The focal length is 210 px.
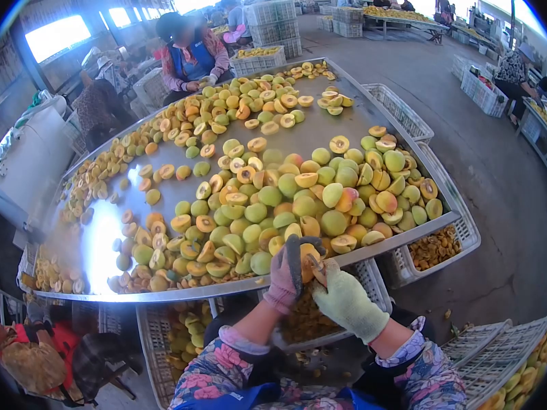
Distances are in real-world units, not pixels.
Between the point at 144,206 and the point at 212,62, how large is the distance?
957mm

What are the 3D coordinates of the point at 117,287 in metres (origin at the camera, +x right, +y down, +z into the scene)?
(-0.520, 0.277, 0.514)

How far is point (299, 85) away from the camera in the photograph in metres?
0.883

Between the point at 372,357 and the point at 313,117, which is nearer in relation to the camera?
the point at 372,357

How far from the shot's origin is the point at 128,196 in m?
0.780

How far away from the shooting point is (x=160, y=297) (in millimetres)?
439

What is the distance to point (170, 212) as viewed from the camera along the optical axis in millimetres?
656

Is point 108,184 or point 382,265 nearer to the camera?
point 382,265

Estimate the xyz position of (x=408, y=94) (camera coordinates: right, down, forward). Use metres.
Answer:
(1.218, -0.995, 1.395)

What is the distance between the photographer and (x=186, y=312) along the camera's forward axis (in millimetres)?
739

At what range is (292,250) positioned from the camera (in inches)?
13.01

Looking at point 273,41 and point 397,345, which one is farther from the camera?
point 273,41

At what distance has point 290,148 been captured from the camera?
0.660m

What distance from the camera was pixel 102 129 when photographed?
1.318 m

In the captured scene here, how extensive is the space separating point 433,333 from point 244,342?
2.703ft

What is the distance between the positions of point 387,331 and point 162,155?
41.05 inches

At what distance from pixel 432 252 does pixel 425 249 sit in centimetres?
3.4

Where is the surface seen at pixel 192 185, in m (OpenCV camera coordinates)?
(-0.284, -0.069, 0.698)

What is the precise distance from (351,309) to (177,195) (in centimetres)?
64.9

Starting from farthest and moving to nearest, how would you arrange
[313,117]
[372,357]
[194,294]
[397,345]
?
[313,117]
[194,294]
[372,357]
[397,345]

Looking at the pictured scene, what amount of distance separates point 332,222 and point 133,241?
64.1 cm

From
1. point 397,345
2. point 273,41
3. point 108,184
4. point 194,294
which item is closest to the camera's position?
point 397,345

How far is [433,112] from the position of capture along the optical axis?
1213 mm
